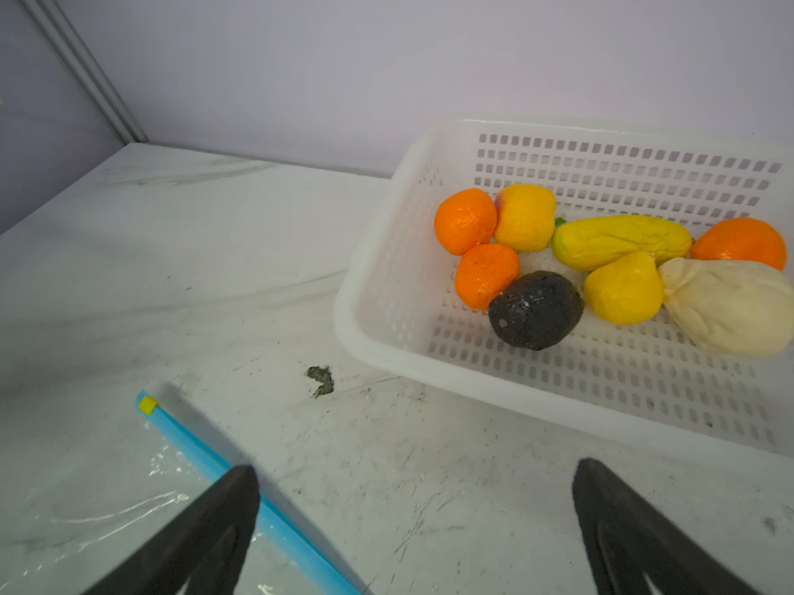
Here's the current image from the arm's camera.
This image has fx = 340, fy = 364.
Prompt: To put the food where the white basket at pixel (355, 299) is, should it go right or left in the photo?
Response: left

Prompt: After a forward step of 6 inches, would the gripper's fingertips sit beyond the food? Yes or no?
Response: no

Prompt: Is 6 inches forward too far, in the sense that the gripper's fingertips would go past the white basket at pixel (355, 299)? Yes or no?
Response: yes

